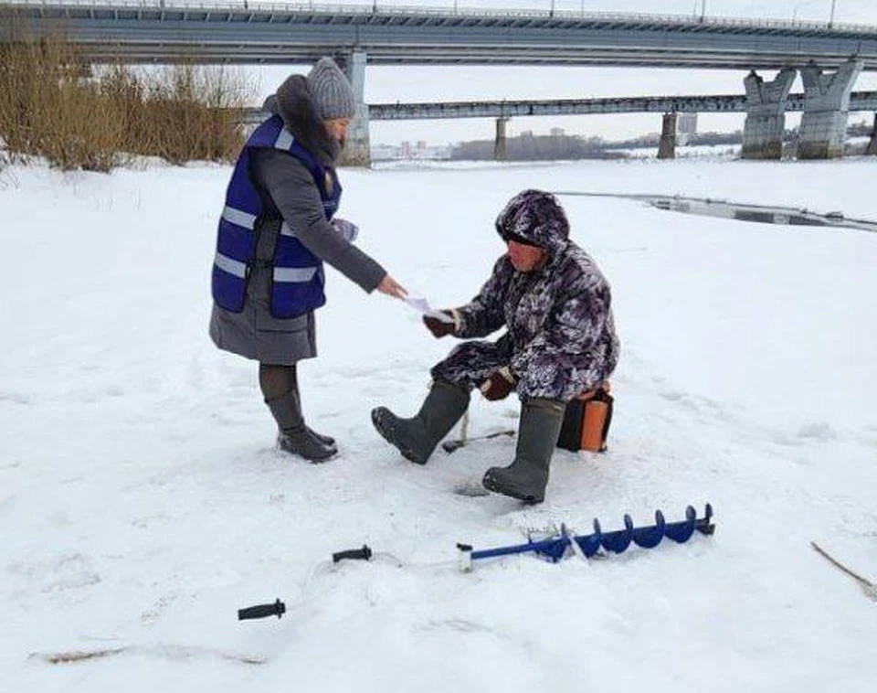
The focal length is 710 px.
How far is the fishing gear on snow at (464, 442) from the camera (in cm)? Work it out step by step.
Opposite edges: (442, 449), (513, 429)
True span ≈ 34.4 cm
Span in pixels = sqrt((513 - 442)^2 + (449 - 429)^2) = 74 px
Distance = focal length * true span / span in pixels = 710 * 34.4 / 74 = 330.1 cm
